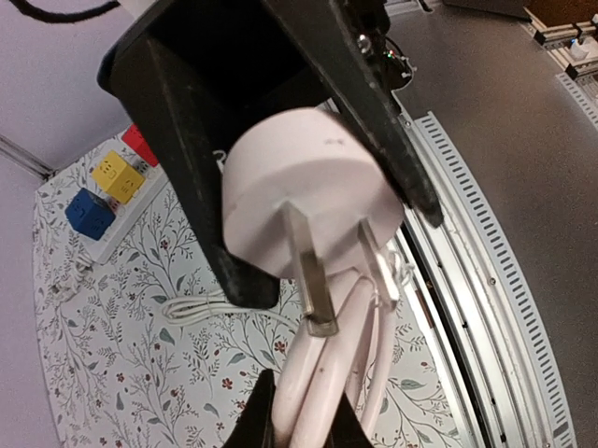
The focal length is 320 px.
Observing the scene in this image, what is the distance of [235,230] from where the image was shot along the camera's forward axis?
0.212 ft

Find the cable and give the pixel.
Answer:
[313,392]

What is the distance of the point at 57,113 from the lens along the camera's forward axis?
0.56m

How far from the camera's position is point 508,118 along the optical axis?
0.45m

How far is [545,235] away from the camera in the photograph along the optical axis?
37.9 centimetres

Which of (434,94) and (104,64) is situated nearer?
(104,64)

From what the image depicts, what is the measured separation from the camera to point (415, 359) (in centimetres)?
37.0

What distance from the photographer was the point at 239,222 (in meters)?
0.06

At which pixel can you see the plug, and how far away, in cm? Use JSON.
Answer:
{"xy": [308, 201], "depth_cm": 6.2}

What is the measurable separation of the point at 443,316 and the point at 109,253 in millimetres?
549

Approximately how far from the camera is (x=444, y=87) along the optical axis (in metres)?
0.49

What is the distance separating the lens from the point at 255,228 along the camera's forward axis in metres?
0.07

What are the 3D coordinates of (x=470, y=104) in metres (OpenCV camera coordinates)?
(0.304, -0.201, 0.475)

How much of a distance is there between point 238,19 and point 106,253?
532 millimetres

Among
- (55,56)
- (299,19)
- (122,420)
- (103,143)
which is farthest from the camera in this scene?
(103,143)

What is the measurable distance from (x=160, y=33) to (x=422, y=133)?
1.540ft

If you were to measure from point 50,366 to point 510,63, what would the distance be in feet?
3.63

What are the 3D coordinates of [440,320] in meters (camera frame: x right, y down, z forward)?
(0.194, 0.137, 0.386)

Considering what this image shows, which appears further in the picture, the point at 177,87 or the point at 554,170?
the point at 554,170
